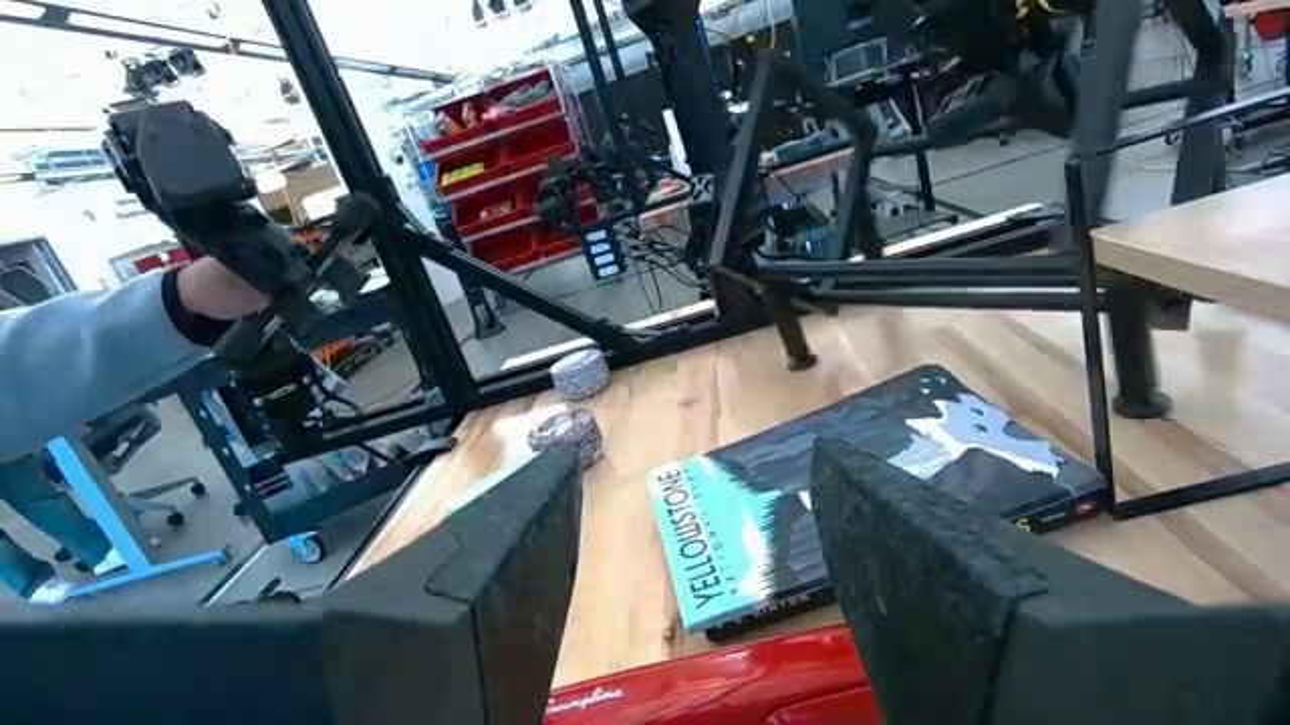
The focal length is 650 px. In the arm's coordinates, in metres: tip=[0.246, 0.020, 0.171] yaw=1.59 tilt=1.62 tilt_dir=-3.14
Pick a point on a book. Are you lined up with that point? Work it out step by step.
Book: pixel (728, 494)
Where the gripper would land if lowered vertically: below the image
Offset right in the image ≈ -0.010 m
Offset up in the image ≈ 0.260 m
Image right, in the arm's axes = (cos(yaw), sin(yaw)) = (cos(1.59), sin(1.59)) = (-0.019, 1.000)
Image up, in the arm's axes = (-sin(yaw), cos(yaw)) = (-1.000, -0.019)
Move = offset right · image right + offset up · image up = -0.010 · (-0.019, 1.000) + 0.260 · (-1.000, -0.019) = (-0.260, -0.015) m
Target = tip + move = (0.246, 0.020) + (-0.260, -0.015) = (-0.014, 0.005) m
Length of the move = √((-0.260)² + (-0.015)²) = 0.260 m
Lined up (within 0.02 m)? 0.260 ≥ 0.02, so no
